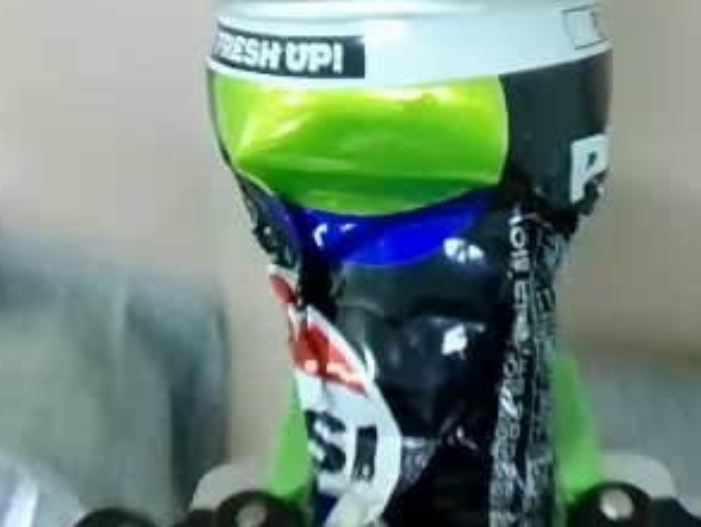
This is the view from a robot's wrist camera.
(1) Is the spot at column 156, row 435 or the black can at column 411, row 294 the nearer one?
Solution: black can at column 411, row 294
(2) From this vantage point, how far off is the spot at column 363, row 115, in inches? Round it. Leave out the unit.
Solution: 4
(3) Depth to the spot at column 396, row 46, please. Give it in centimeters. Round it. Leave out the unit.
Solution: 9
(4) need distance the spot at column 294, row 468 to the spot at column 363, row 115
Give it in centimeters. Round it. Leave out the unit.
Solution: 5
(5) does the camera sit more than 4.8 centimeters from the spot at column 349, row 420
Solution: Yes.
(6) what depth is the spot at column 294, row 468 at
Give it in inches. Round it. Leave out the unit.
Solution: 5
